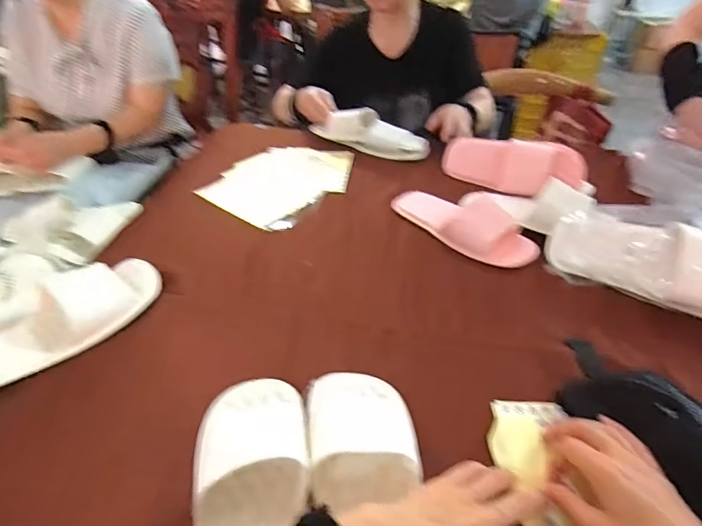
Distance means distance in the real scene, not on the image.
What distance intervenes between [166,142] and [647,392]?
4.199 feet

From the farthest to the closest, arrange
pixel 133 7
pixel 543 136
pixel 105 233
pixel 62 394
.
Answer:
pixel 543 136
pixel 133 7
pixel 105 233
pixel 62 394

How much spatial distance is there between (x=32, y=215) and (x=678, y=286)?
102.3 cm

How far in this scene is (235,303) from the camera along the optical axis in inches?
22.28

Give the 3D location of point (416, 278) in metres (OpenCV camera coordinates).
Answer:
(0.094, 0.022, 0.632)

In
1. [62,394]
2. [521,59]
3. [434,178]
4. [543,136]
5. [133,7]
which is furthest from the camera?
[521,59]

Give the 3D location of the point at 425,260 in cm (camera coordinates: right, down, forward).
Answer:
(11.2, -0.3, 66.0)

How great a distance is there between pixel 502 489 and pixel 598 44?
2.501 meters

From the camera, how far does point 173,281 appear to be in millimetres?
580

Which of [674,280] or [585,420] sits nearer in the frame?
[585,420]

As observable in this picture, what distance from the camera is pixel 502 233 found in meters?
0.662

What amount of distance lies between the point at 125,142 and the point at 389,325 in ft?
3.188

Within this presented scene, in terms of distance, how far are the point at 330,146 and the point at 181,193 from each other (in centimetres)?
31.9

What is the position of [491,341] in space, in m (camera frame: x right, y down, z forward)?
(0.164, 0.091, 0.512)

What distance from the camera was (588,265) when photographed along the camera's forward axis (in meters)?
0.604

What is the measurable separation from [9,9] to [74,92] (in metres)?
0.240

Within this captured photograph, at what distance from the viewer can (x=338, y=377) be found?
47.0cm

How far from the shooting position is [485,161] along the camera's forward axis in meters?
0.792

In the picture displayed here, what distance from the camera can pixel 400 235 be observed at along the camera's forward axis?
700 mm

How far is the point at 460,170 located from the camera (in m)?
0.826

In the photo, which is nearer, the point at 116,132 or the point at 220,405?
the point at 220,405

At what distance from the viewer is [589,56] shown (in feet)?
7.284
